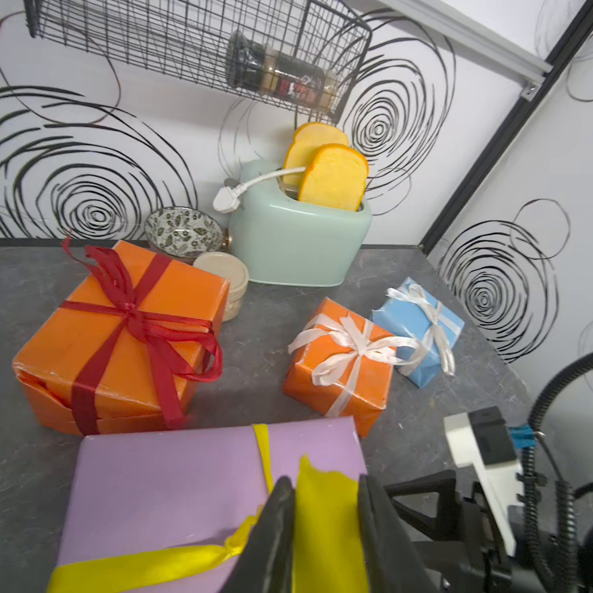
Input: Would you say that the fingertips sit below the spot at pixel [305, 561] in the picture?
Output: No.
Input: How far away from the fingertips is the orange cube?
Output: The Euclidean distance from the gripper fingertips to the orange cube is 35 centimetres.
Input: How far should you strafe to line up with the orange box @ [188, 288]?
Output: The lateral move that lines the hand up with the orange box is 16 centimetres to the left.
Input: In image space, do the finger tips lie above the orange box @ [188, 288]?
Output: No.
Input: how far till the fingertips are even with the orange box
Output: The forward offset of the orange box from the gripper's fingertips along the tool axis is 30 centimetres.
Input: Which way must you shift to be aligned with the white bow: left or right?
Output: Relative to my fingers, the white bow is on my right.
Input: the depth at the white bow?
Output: The depth of the white bow is 47 centimetres.
